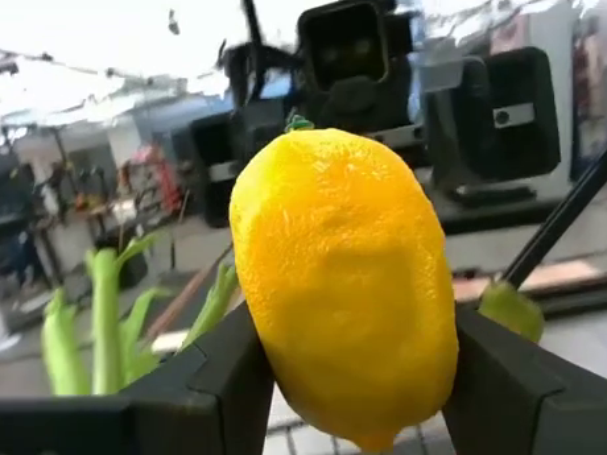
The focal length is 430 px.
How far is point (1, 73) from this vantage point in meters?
3.671

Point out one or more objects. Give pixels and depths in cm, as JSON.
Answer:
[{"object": "lemon", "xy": [341, 303], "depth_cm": 7.6}]

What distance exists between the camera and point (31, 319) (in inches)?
139.15

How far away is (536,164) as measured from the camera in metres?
0.204

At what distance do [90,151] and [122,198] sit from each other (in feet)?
1.667

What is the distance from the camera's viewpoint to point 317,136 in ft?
0.278

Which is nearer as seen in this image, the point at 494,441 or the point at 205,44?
the point at 494,441

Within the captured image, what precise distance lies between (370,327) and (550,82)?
0.601 ft

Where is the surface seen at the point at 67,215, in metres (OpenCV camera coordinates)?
(-2.157, -0.108, 3.938)

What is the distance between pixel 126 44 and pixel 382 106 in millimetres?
4174

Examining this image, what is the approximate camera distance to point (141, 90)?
13.160ft

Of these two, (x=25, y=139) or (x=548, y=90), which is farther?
(x=25, y=139)

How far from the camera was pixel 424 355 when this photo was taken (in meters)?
0.076

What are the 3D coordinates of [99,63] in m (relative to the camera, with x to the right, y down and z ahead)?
(-1.786, -1.434, 3.778)

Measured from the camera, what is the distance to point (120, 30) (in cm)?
372.0

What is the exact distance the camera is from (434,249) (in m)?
0.079

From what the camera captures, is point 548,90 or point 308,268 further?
point 548,90

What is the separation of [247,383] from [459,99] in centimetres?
17.7
